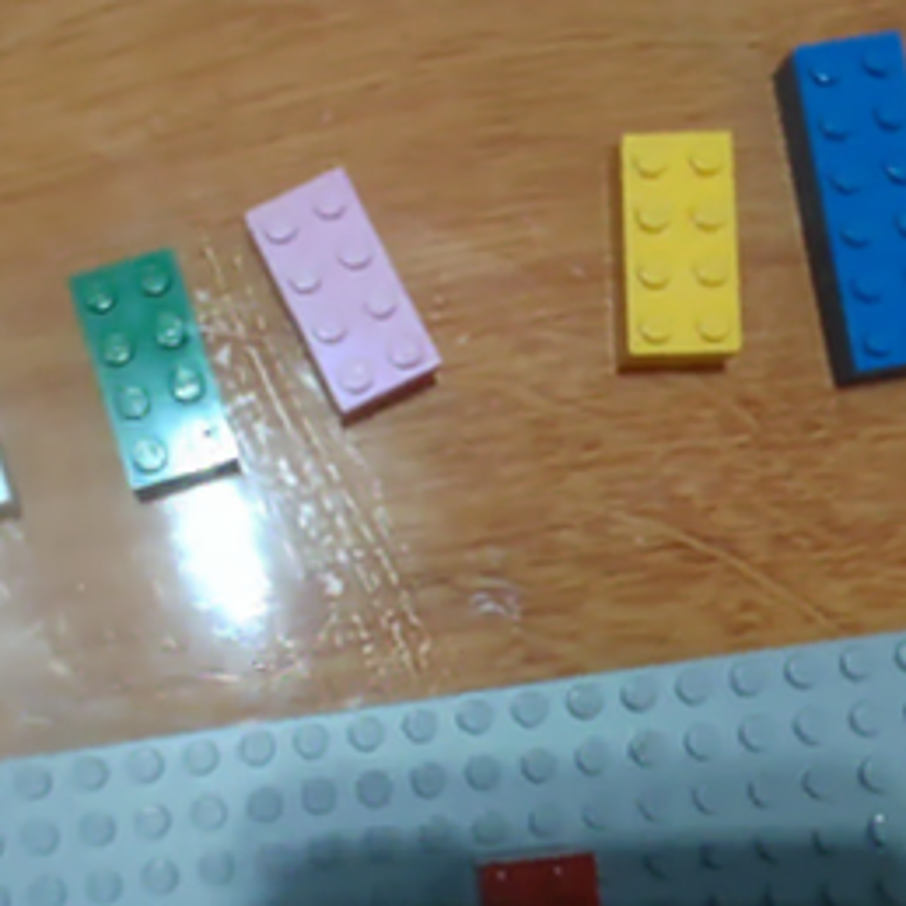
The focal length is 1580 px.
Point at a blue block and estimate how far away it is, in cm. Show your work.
Location: (858, 148)
Edges: (837, 43), (902, 369)
Span in the image = √((902 - 837)² + (369 - 43)²) = 332 px
Physical span ≈ 4.9 cm
Distance from the camera = focal length · physical span / span in the image = 1580 · 4.9 / 332 = 23.3 cm
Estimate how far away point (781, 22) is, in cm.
24.1
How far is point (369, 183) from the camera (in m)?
0.237
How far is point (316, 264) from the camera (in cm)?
22.6
